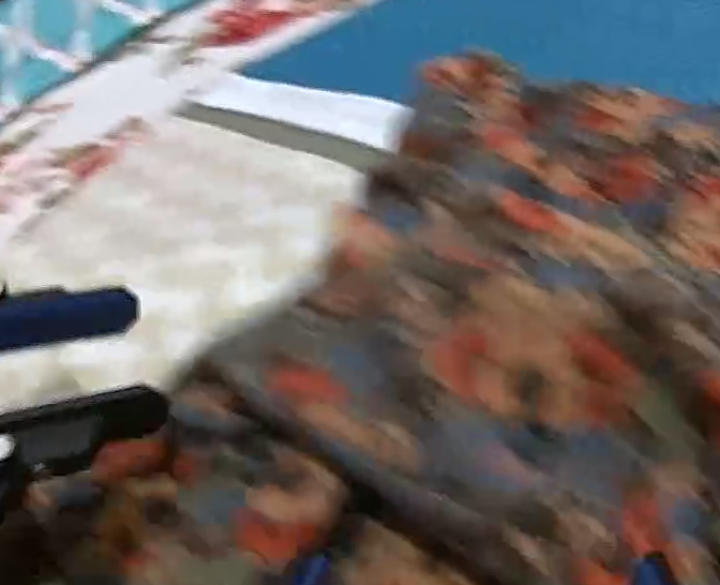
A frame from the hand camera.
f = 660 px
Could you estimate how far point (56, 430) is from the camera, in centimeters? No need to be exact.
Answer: 17 centimeters.
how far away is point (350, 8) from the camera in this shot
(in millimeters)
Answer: 581 millimeters.
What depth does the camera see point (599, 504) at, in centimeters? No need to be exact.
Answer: 16 centimeters.
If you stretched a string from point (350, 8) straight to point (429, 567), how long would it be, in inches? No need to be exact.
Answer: 21 inches.
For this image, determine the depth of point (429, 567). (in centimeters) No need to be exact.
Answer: 18 centimeters.
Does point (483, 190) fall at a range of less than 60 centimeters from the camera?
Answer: Yes.
